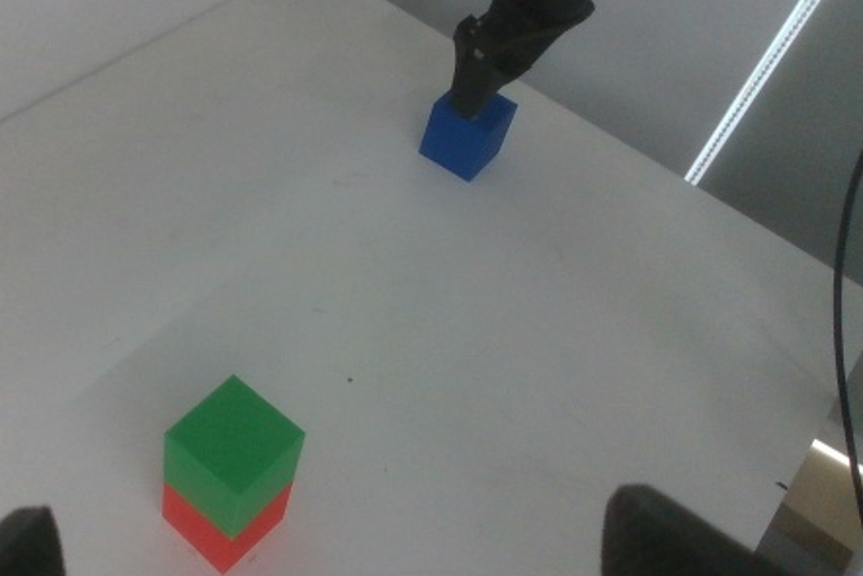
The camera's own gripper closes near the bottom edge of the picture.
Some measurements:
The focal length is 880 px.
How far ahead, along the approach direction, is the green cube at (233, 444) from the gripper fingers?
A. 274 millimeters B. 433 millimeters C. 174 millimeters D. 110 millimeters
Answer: A. 274 millimeters
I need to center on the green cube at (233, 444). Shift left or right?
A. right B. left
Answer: B. left
